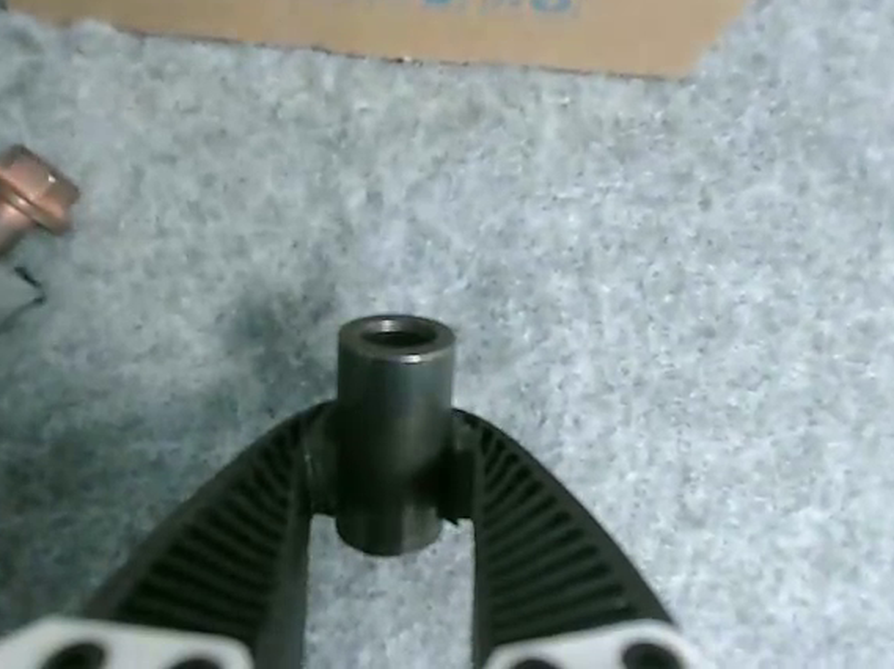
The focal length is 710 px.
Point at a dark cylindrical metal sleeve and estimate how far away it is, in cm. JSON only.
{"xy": [398, 358], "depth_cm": 10.5}
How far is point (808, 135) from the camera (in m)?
0.17
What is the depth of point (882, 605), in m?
0.14
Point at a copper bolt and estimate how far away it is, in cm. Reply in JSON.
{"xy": [27, 197], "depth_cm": 13.5}
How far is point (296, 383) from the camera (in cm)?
14.3
